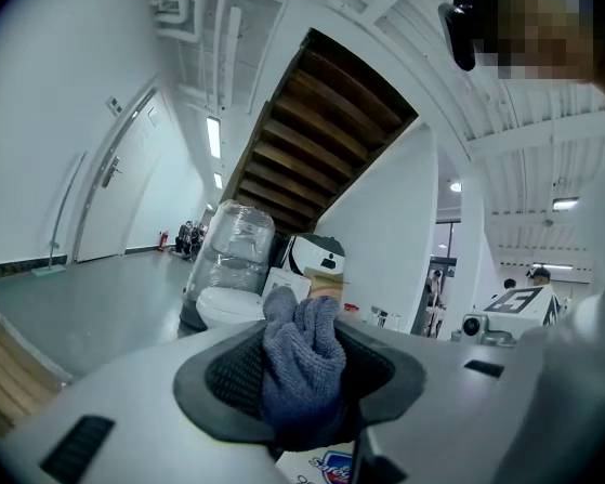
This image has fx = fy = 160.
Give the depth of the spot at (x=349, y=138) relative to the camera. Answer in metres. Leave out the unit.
1.54
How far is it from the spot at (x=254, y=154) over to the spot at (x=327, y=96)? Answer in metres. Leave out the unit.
0.96
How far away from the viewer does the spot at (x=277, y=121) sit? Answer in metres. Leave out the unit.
1.45
